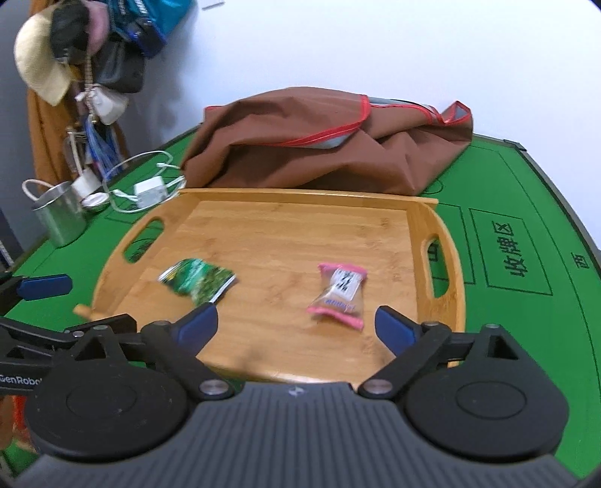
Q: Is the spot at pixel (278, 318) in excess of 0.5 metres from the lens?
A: No
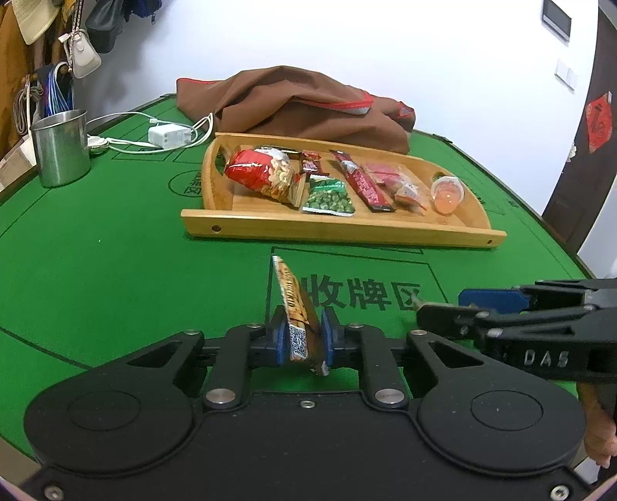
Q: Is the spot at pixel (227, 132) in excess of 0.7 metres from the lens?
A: No
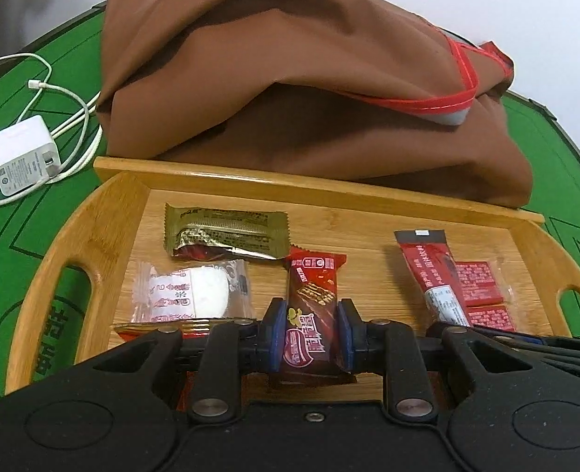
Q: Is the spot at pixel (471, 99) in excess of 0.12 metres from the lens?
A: Yes
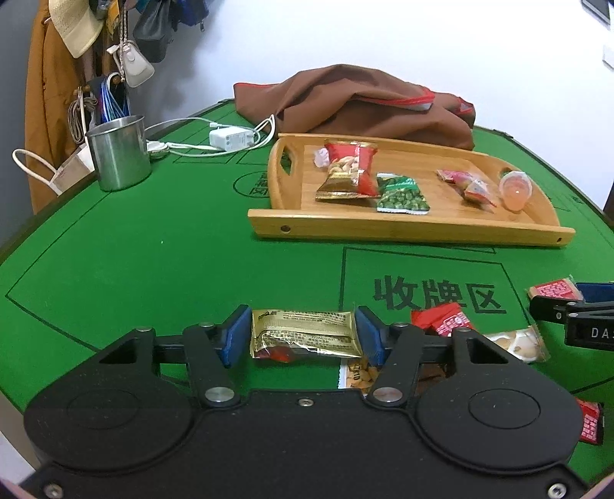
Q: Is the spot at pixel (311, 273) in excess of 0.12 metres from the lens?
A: Yes
